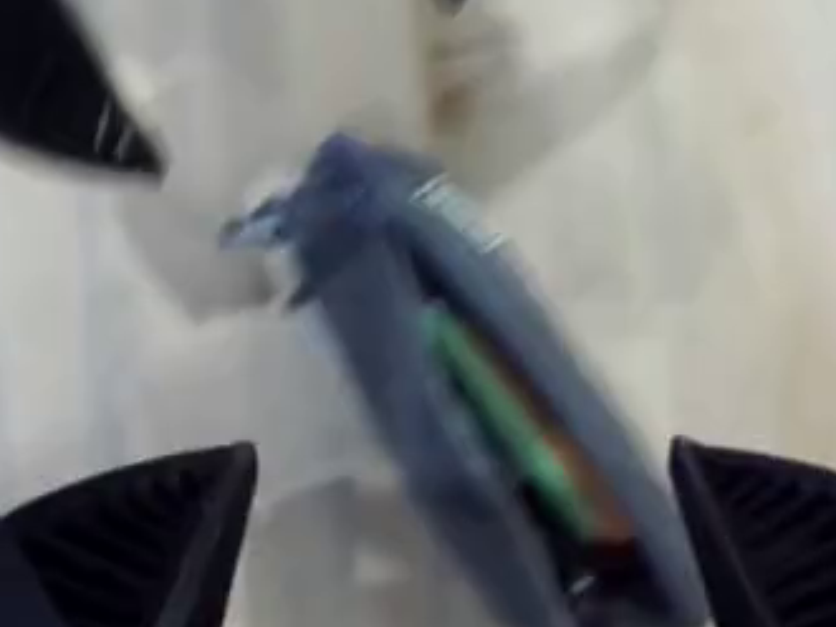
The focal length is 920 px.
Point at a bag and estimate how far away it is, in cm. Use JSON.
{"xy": [511, 446], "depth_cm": 36.5}
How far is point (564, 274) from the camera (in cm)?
40.8
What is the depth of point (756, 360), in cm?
40.9
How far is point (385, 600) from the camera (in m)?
0.397
